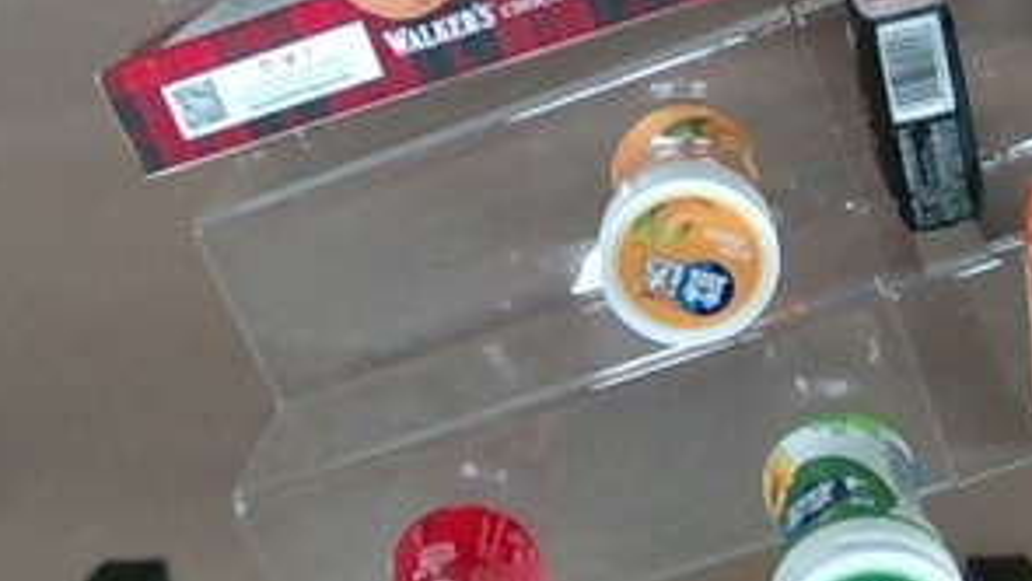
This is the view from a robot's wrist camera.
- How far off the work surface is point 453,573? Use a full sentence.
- Measured up from the work surface, point 453,573 is at 185 millimetres.
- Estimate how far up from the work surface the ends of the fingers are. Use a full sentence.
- The fingertips are 412 millimetres off the work surface.
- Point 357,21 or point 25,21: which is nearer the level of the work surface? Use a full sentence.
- Of point 357,21 and point 25,21, point 25,21 is lower.
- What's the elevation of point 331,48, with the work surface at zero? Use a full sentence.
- Point 331,48 is 112 millimetres above the work surface.
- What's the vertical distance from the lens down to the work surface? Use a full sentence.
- The lens's height over the work surface is 547 millimetres.
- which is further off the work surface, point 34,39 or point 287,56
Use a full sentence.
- Of point 34,39 and point 287,56, point 287,56 is higher.
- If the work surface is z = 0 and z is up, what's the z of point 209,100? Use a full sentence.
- Point 209,100 is 111 millimetres above the work surface.
